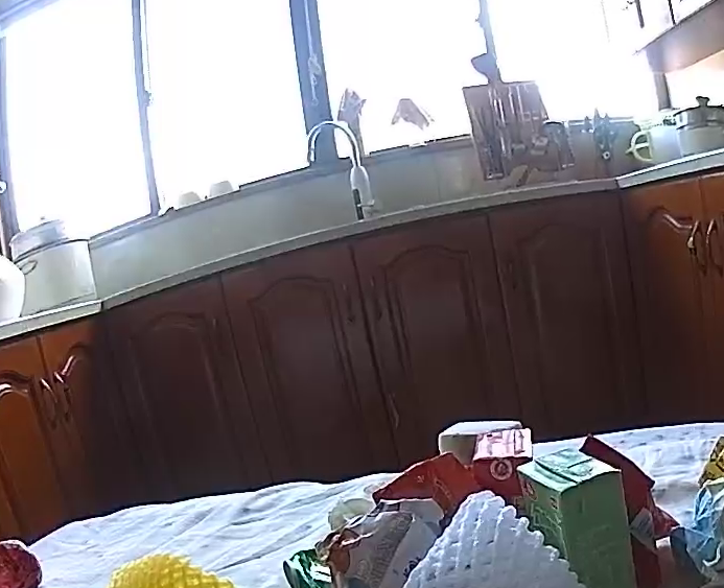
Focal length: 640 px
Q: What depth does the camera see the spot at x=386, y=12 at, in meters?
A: Approx. 2.279 meters
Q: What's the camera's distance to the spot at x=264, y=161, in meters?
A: Approx. 2.299 meters
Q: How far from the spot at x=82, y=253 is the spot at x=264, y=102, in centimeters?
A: Approx. 85.0 centimeters
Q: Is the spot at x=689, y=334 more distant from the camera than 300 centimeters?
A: Nope
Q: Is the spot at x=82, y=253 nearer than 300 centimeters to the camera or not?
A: Yep
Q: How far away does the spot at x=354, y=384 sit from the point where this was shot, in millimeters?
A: Approx. 1625 millimeters
